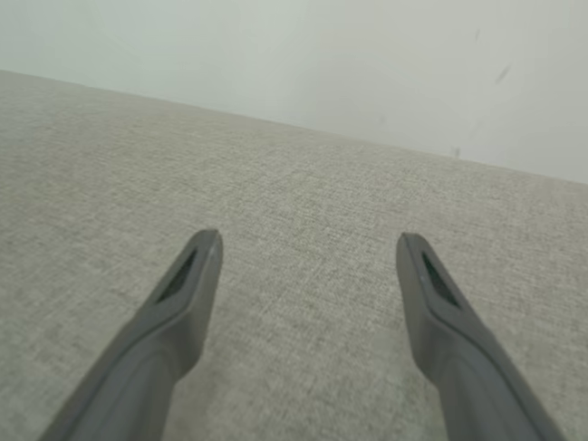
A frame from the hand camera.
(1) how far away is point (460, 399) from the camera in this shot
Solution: Roughly 7.4 cm.
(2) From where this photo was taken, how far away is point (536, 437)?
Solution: The camera is 6.3 cm from point (536, 437).
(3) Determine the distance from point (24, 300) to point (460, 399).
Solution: Close to 11.1 cm.
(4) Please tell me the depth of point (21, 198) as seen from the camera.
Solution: Maybe 16.5 cm.
